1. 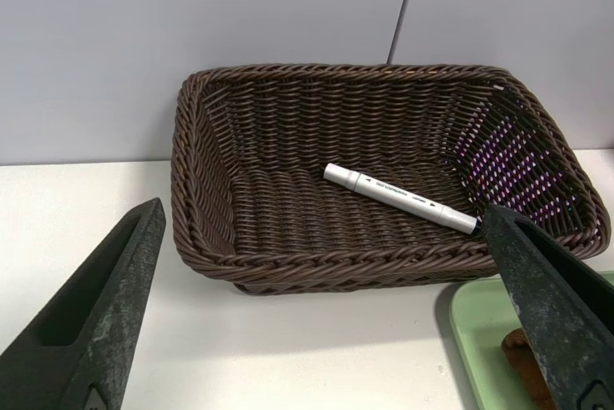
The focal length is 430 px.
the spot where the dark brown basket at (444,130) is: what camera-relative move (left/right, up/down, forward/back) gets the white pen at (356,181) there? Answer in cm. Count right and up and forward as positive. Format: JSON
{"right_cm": 9, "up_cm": 5, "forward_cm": 2}
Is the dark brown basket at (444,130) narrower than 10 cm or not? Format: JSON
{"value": false}
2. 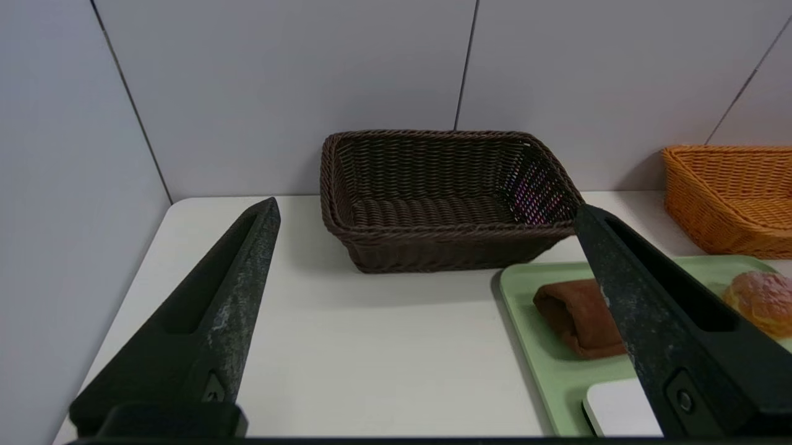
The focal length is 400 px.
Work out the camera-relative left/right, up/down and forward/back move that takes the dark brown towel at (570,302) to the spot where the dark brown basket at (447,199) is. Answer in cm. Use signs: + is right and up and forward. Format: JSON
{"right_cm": -10, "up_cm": 11, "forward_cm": 19}
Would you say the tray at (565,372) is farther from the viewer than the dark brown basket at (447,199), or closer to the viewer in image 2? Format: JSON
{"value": "closer"}
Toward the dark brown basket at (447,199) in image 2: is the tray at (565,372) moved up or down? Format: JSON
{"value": "up"}
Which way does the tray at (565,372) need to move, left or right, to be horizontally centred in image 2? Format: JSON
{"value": "left"}
